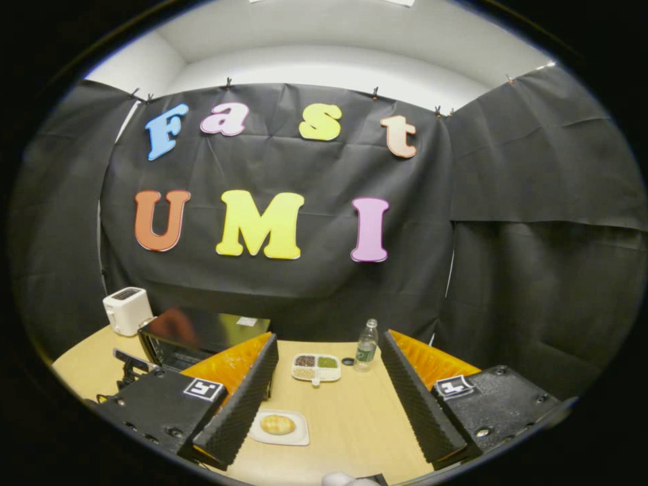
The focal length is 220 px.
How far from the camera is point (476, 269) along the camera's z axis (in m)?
0.792

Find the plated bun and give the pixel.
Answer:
(277, 424)

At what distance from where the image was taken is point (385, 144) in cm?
90.2

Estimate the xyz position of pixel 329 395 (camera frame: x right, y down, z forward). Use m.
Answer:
(0.013, 0.531, 0.505)

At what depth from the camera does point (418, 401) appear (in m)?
0.065

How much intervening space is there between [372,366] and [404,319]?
381mm

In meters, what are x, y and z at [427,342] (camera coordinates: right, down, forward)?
(0.587, 0.639, 1.002)

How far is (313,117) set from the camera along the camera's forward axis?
860 mm

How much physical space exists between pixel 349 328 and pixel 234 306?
0.531 m

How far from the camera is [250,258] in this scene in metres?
0.848

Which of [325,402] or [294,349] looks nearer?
[325,402]

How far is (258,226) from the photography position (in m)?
0.853

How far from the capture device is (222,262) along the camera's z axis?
2.706 ft

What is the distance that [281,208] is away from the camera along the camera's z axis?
0.865 m

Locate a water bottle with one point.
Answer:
(366, 345)

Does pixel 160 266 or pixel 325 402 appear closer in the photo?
pixel 325 402

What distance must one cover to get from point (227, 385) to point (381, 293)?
93.3cm

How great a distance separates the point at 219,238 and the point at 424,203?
0.943m
